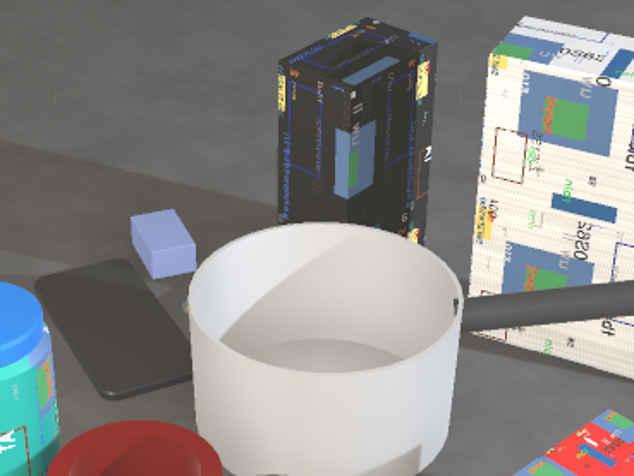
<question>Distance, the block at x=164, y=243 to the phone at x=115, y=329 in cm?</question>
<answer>9.3 cm</answer>
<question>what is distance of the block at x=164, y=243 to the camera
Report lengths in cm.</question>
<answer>116.0 cm</answer>
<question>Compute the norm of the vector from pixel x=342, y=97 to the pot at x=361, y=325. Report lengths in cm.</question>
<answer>15.7 cm</answer>
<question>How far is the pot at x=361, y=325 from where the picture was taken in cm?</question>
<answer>108.5 cm</answer>
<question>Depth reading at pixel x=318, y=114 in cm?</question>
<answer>107.2 cm</answer>
